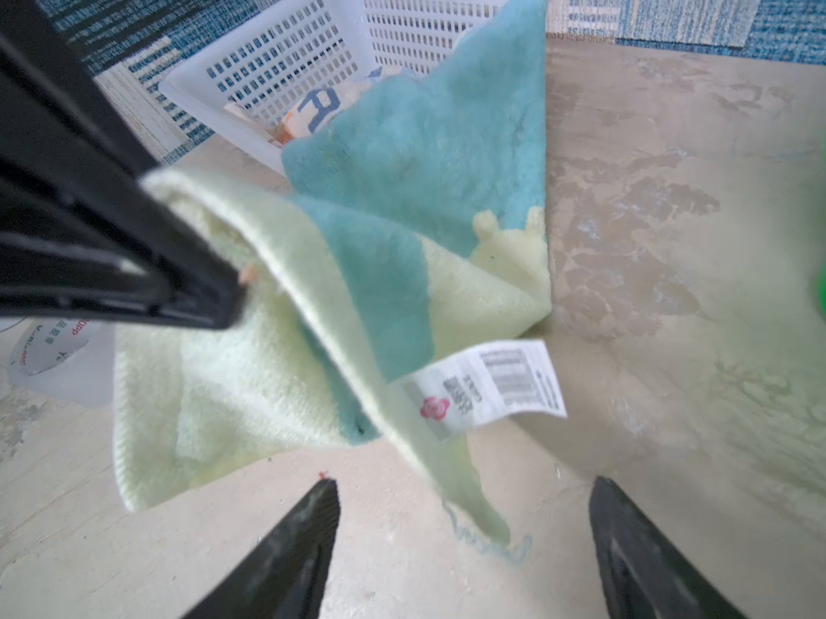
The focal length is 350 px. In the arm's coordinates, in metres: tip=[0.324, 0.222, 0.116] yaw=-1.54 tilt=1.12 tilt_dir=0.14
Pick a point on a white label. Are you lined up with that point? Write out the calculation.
White label: pixel (55, 338)
Where the gripper would land, going straight down: (507, 538)
Error right in the picture ≈ -0.368 m
Error up in the picture ≈ 0.141 m
Picture right, in the arm's axes = (cos(yaw), sin(yaw)) = (cos(-1.54), sin(-1.54)) = (0.031, -1.000)
Picture up, in the arm's axes = (-sin(yaw), cos(yaw)) = (1.000, 0.031)
Move = error right × picture right + error up × picture up = -0.368 × (0.031, -1.000) + 0.141 × (1.000, 0.031) = (0.130, 0.372) m
Goal = tip + move = (0.324, 0.222) + (0.130, 0.372) = (0.454, 0.594) m
Distance to move = √(0.130² + 0.372²) = 0.394 m
Lined up (within 0.02 m)? 0.394 ≥ 0.02, so no
